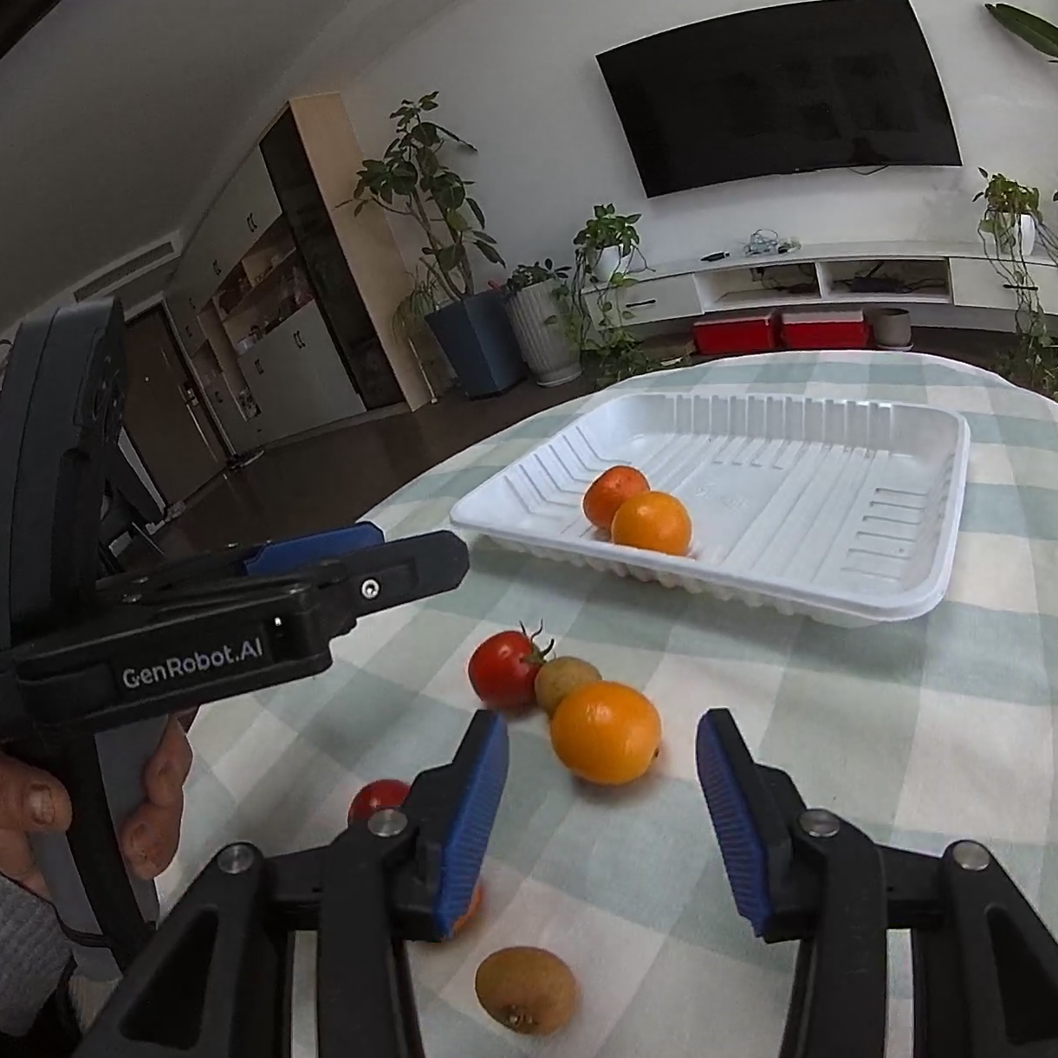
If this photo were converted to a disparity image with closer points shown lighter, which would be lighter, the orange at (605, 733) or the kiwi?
the kiwi

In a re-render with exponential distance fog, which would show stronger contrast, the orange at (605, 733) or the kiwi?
the kiwi

